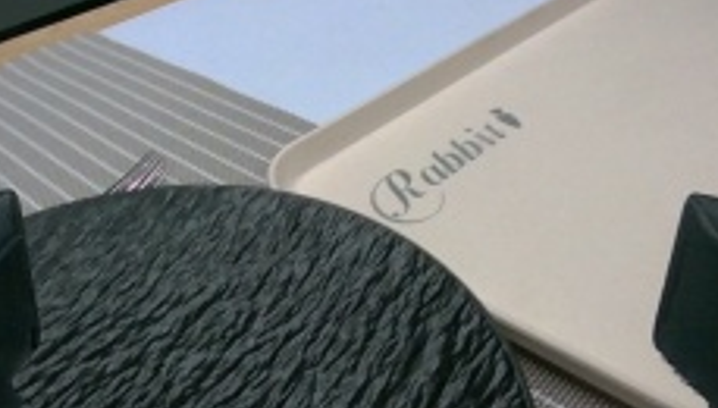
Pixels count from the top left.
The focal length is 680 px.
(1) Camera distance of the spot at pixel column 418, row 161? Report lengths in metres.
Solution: 0.299m.
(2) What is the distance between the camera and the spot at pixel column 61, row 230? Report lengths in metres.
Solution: 0.233m.
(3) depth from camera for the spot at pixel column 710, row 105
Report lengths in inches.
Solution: 13.1in.
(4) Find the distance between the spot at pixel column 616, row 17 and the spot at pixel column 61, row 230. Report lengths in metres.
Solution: 0.346m.
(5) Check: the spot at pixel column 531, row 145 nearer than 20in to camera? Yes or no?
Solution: Yes.
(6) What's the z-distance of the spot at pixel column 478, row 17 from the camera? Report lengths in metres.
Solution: 0.449m.
